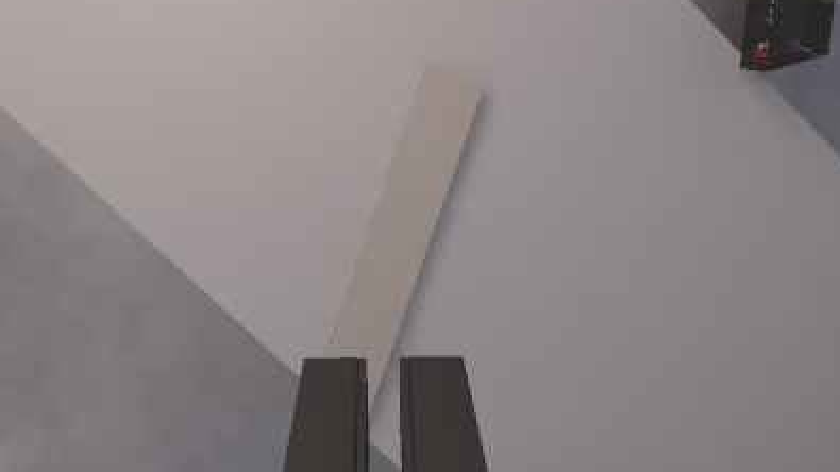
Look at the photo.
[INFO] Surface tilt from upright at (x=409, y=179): 90 deg
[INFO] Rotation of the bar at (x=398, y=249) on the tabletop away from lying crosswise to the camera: 71 deg
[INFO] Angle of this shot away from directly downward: 7 deg
